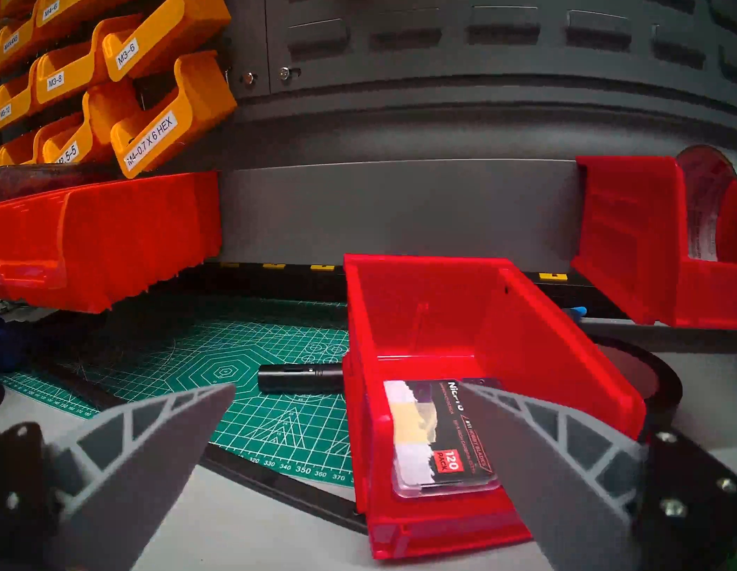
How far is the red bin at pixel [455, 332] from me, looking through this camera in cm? 22.8
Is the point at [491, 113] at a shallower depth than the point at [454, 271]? No
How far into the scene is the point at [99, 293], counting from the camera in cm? 17.8
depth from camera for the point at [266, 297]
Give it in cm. 42.6
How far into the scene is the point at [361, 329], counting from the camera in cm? 14.0
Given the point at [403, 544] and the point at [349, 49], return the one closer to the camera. point at [403, 544]
